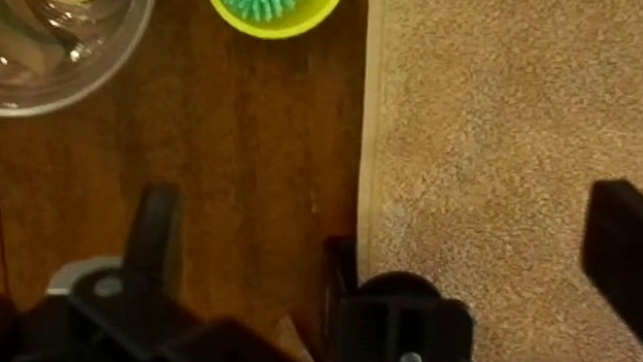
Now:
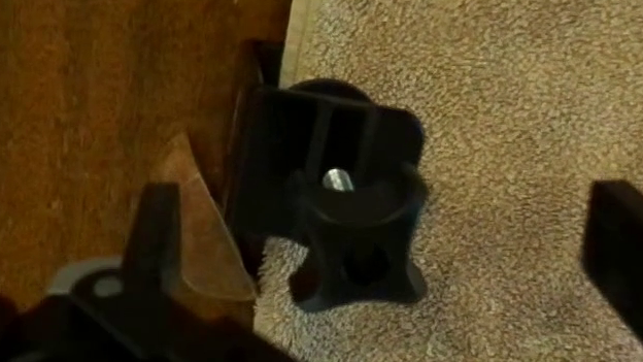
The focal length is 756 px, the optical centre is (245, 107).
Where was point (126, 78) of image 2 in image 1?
[239, 281]
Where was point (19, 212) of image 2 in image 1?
out of view
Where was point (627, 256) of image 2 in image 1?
on the gripper
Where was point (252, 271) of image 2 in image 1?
out of view
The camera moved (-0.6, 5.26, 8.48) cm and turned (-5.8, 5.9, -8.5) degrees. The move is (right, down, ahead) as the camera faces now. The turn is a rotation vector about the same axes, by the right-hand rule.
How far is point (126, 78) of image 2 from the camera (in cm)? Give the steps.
Same point in image 1: (239, 281)
Lens distortion: small
Without the rotation = (239, 281) rotated by (5.8, -5.9, 8.5) degrees = (142, 195)
Disparity in y = 195 - 78 = 117 px
Pixels from centre = 195 - 107 = 88 px
Depth = (focal length * move down - pixels from centre * move ahead) / disparity = (756 * 5.26 - 88 * 8.48) / 117 = (3976.56 - 746.24) / 117 = 3230.32 / 117 = 27.6 cm
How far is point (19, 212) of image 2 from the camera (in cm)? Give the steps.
Same point in image 1: out of view, so can't triangulate
Depth ≈ 29.3 cm
